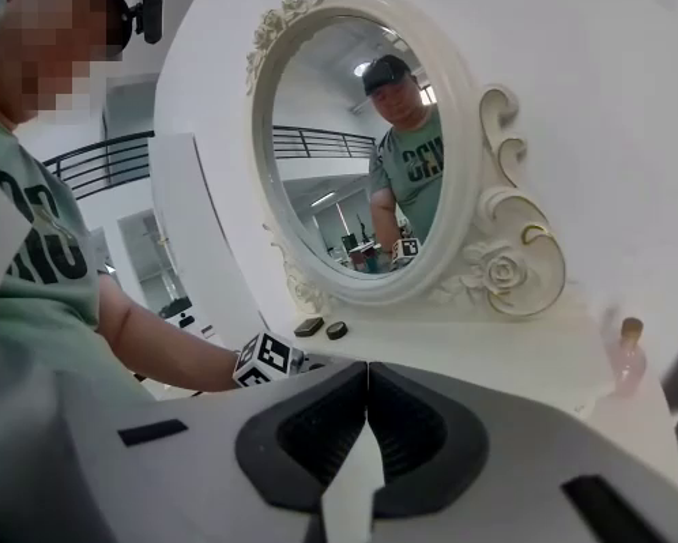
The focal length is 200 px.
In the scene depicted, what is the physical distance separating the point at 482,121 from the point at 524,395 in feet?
1.052

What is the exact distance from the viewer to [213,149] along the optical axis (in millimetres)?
782

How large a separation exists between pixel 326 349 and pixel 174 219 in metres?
0.990

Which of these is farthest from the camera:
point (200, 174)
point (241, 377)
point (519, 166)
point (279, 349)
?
point (200, 174)

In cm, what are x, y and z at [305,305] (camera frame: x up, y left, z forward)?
(-10.4, 10.2, 62.6)

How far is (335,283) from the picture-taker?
1.575 ft

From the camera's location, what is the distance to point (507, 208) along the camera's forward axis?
0.661 feet

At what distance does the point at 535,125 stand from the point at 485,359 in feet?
1.008

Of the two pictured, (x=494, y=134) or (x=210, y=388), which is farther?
(x=210, y=388)

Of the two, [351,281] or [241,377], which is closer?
[241,377]

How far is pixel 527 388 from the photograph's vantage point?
15.7cm

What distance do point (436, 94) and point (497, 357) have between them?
360mm

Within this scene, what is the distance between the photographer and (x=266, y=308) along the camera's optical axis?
1.019 metres

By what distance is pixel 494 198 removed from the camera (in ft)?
0.673

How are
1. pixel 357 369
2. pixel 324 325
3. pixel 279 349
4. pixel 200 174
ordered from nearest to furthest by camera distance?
pixel 357 369, pixel 279 349, pixel 324 325, pixel 200 174

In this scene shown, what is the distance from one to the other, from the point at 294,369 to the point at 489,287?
1.074 ft

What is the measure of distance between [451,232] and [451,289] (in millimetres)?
101

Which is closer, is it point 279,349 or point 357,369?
point 357,369

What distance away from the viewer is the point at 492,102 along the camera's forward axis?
0.156 metres

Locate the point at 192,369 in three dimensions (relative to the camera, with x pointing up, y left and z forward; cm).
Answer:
(-15.8, 24.0, 28.8)

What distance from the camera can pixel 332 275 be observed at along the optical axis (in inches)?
19.52

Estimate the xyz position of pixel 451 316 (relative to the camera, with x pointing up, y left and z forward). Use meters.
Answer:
(-0.081, -0.194, 0.324)

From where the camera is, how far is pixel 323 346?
45.7cm
